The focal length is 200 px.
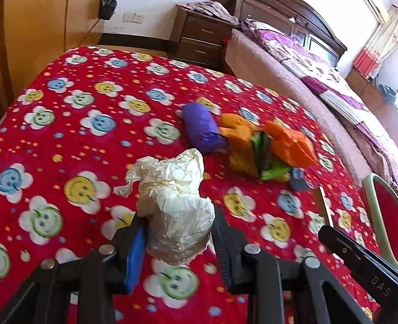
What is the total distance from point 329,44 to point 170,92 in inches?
112.83

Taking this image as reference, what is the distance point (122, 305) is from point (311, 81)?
134.5cm

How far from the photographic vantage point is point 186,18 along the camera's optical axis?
1267 millimetres

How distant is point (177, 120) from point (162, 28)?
1.771 meters

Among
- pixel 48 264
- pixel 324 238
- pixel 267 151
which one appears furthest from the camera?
pixel 267 151

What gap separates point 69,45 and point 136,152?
0.715 meters

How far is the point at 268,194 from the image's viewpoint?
0.221 metres

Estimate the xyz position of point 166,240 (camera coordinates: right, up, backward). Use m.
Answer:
(-0.015, -0.038, -0.094)

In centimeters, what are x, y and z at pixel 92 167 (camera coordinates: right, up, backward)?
(-9.6, -0.5, -16.7)

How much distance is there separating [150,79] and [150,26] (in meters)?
1.668

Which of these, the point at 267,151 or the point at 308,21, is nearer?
the point at 267,151

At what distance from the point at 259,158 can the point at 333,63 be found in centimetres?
299.4

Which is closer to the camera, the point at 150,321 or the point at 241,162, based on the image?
the point at 150,321

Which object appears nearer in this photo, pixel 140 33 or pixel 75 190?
pixel 75 190

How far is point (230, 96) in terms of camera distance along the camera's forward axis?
1.111ft

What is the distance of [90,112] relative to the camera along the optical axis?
0.680 feet

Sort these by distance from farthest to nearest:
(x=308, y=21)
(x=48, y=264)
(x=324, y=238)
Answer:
(x=308, y=21) > (x=324, y=238) > (x=48, y=264)

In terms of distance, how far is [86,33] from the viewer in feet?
2.708

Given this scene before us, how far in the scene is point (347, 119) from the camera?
33.76 inches

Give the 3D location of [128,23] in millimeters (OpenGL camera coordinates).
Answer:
(-599, 1233, -1420)

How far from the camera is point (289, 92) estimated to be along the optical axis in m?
0.972

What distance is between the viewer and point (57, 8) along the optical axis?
0.347 m

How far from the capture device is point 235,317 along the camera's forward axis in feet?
0.410
